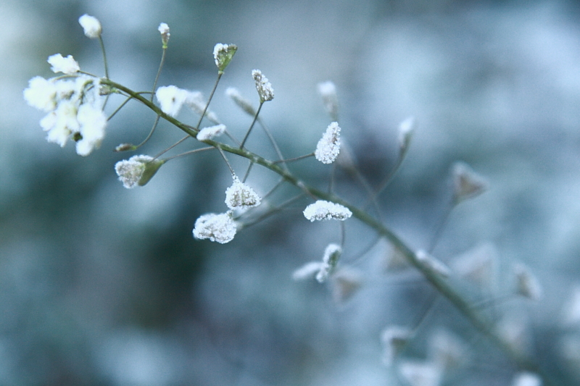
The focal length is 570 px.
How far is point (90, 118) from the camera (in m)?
0.077
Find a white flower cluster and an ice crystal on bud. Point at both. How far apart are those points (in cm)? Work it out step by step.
White flower cluster: pixel (69, 106), depth ≈ 7.9 cm
Ice crystal on bud: pixel (326, 211), depth ≈ 8.6 cm
Gap across the image ≈ 3.9 cm
Depth gap = 8.6 - 7.9 = 0.7 cm
Total distance = √(gap across the image² + depth gap²) = √(3.9² + 0.7²) = 4.0 cm
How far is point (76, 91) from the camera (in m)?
0.079
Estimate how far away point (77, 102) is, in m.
0.079
